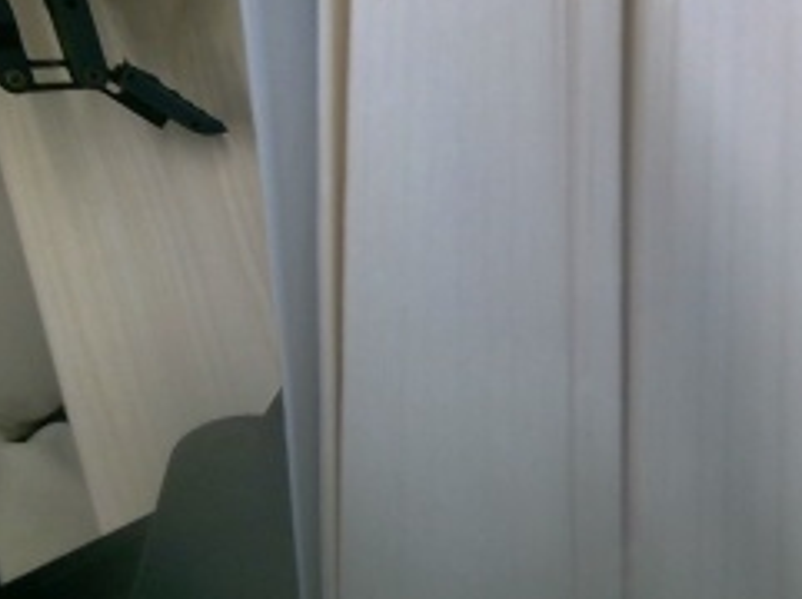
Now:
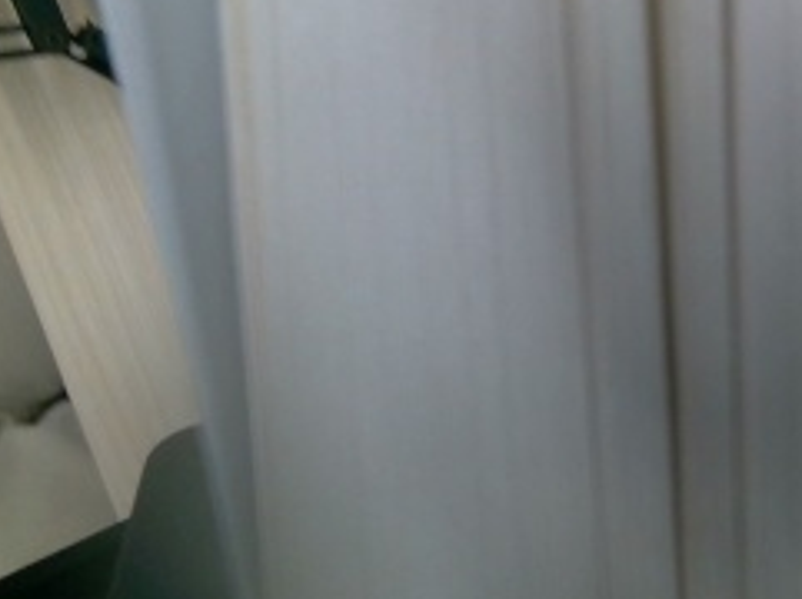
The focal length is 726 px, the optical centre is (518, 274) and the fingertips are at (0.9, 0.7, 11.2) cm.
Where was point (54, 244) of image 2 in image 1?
[69, 267]
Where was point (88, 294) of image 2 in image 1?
[96, 316]
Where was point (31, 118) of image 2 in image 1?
[60, 146]
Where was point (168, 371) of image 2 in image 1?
[164, 396]
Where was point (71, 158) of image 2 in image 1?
[94, 186]
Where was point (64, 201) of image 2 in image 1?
[83, 226]
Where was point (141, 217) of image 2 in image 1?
[154, 246]
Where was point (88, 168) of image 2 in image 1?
[109, 196]
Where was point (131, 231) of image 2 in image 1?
[144, 258]
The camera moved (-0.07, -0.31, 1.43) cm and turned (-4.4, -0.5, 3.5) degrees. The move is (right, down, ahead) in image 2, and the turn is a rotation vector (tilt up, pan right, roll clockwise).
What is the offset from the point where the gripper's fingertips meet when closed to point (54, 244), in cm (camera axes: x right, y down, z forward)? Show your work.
Same point in image 1: (69, 267)
Lens distortion: small
With the camera's turn undone = (69, 267) rotated by (4.4, 0.5, -3.5) degrees = (75, 239)
Shift in x = 75 − 54 = 21 px
Pixels from centre = 75 − 518 = -443 px
Depth = (focal length × move right − pixels from centre × move ahead) / shift = (726 × (-0.07) − (-443) × 1.43) / 21 = (-50.82 − (-633.49)) / 21 = 582.67 / 21 = 27.7 cm
Right of the camera = (x − centre x) × depth / focal length = (54 − 518) × 27.7 / 726 = -17.7 cm
Down from the camera = (y − centre y) × depth / focal length = (244 − 274) × 27.7 / 726 = -1.1 cm
From the fingertips = (right, down, depth) − fingertips = (-17.7, -1.1, 27.7) − (0.9, 0.7, 11.2) = (-18.6, -1.8, 16.5) cm
Would the fingertips close on that exact spot? no
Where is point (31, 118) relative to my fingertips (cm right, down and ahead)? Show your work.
Same point in image 1: (60, 146)
Lens distortion: small
With the camera's turn undone = (60, 146) rotated by (4.4, 0.5, -3.5) degrees = (53, 117)
Shift in x = 53 − 31 = 22 px
Pixels from centre = 53 − 518 = -465 px
Depth = (focal length × move right − pixels from centre × move ahead) / shift = (726 × (-0.07) − (-465) × 1.43) / 22 = (-50.82 − (-664.95)) / 22 = 614.13 / 22 = 27.9 cm
Right of the camera ≈ -18.9 cm
Down from the camera ≈ -6.1 cm
From the fingertips = (right, down, depth) − fingertips = (-18.9, -6.1, 27.9) − (0.9, 0.7, 11.2) = (-19.8, -6.8, 16.7) cm
Would the fingertips close on that exact spot? no
